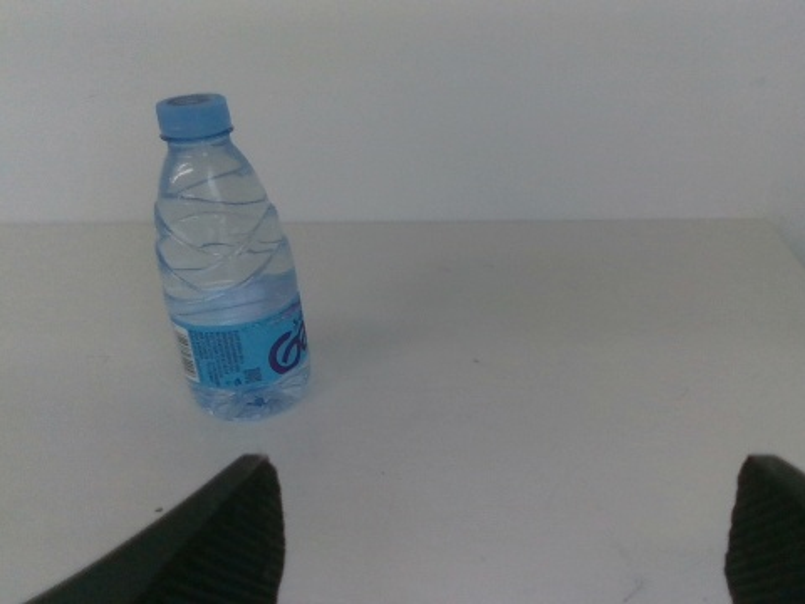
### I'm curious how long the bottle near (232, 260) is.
165 millimeters

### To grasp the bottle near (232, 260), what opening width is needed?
62 millimeters

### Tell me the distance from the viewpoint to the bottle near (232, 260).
364 millimeters

